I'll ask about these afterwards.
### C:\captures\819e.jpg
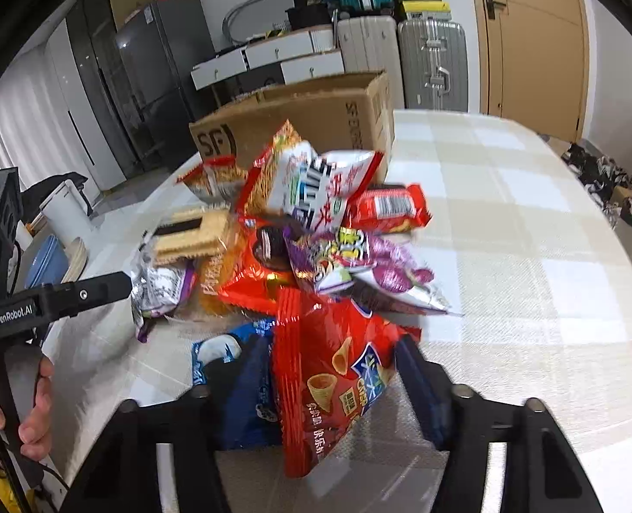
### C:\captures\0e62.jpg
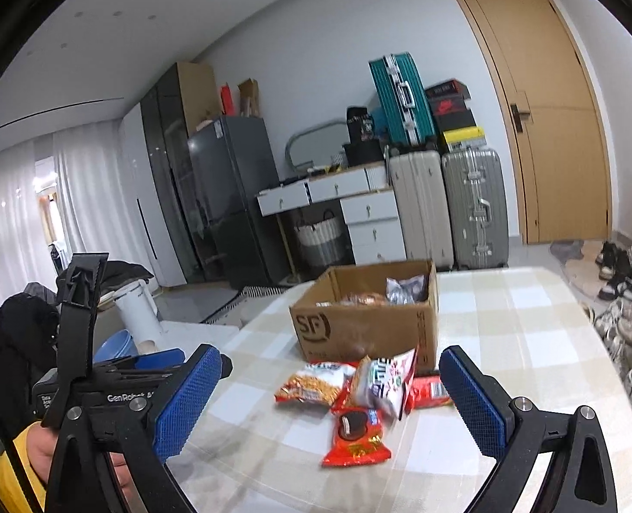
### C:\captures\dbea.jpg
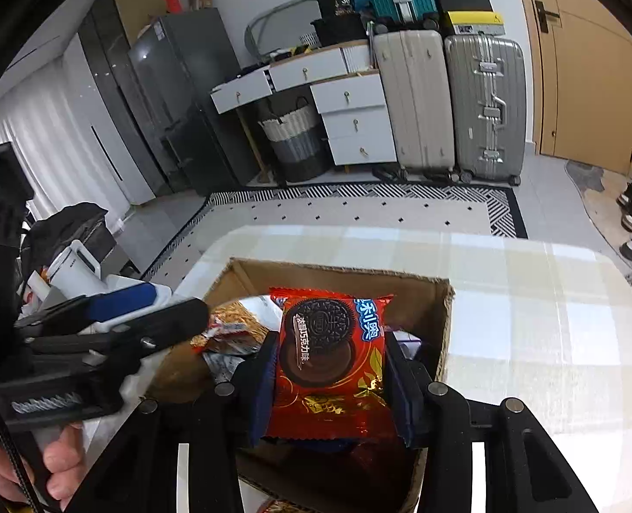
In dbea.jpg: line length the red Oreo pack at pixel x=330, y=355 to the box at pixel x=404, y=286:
83 millimetres
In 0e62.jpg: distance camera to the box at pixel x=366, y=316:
308 millimetres
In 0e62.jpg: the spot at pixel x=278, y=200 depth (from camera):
1821 millimetres
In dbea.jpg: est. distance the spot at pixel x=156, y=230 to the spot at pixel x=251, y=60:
1500 millimetres
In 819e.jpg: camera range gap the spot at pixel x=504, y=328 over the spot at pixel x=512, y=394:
30 millimetres
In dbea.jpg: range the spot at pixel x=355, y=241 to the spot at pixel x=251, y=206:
1347 millimetres
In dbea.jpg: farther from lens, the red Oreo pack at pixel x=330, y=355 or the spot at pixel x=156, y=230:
the spot at pixel x=156, y=230
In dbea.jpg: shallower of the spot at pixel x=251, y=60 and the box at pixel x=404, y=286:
the box at pixel x=404, y=286
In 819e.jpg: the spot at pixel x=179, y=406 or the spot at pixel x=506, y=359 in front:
the spot at pixel x=179, y=406
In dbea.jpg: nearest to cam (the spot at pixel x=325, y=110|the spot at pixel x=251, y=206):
the spot at pixel x=325, y=110
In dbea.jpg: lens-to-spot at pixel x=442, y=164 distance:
1136 millimetres
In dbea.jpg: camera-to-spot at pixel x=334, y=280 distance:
191 millimetres
